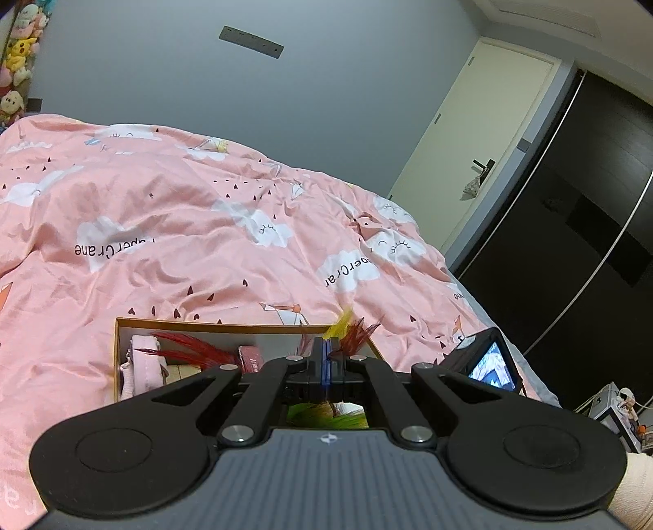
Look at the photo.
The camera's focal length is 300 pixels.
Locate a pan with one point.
There isn't a pan in this view.
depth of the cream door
It's roughly 2.01 meters from the lens.
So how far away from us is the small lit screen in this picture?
0.19 meters from the camera.
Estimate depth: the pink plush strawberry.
I'd need a view that shows the pink plush strawberry, and this one doesn't.
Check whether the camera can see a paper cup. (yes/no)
no
